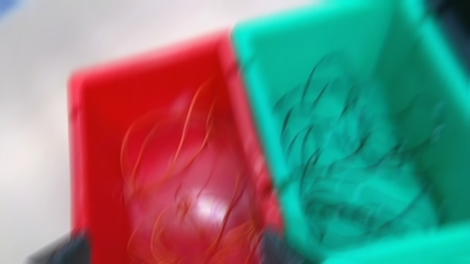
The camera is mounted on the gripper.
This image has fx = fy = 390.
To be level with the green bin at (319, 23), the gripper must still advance 0.17 metres.
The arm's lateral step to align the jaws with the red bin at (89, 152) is 0.06 metres to the left.
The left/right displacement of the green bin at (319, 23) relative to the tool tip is 0.09 metres to the right.
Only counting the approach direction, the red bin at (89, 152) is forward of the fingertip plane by 0.11 metres.
